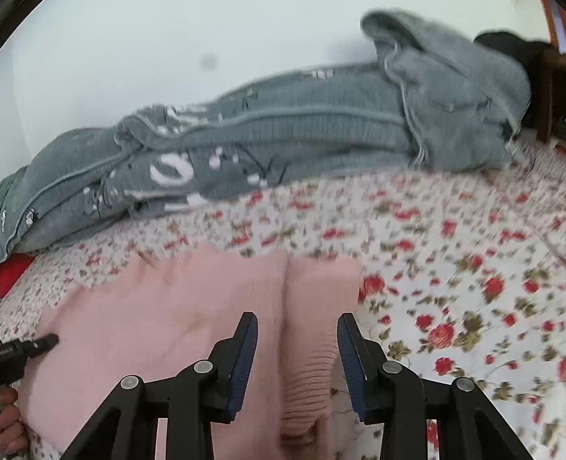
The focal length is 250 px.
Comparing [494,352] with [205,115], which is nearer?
[494,352]

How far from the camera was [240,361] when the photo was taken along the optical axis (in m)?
0.080

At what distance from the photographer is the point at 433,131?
1.164 feet

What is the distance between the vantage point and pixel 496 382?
92mm

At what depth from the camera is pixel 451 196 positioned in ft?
1.021

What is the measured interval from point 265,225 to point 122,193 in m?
0.351

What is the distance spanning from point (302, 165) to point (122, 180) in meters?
0.374

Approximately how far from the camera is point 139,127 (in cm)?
46.7

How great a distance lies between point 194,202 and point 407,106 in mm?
428

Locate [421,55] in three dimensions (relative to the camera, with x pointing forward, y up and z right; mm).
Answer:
(342, 344, 253)

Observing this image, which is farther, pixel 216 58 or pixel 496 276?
pixel 216 58

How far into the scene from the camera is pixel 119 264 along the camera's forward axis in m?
0.372

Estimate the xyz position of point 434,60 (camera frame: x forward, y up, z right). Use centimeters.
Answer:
(32.6, 32.7, 27.0)

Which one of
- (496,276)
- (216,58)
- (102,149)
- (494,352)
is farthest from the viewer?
(216,58)

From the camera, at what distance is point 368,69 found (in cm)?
56.5

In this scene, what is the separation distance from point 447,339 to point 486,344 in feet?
0.106

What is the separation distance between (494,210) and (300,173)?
1.054ft

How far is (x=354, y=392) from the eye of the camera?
0.069 m

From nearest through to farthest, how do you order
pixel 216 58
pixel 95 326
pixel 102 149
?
pixel 95 326 → pixel 102 149 → pixel 216 58

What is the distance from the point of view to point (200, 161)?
1.461 feet

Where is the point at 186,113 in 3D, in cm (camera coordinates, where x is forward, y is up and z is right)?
(56.6, 30.1, -24.8)

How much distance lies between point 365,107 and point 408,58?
156mm

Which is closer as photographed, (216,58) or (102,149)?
(102,149)
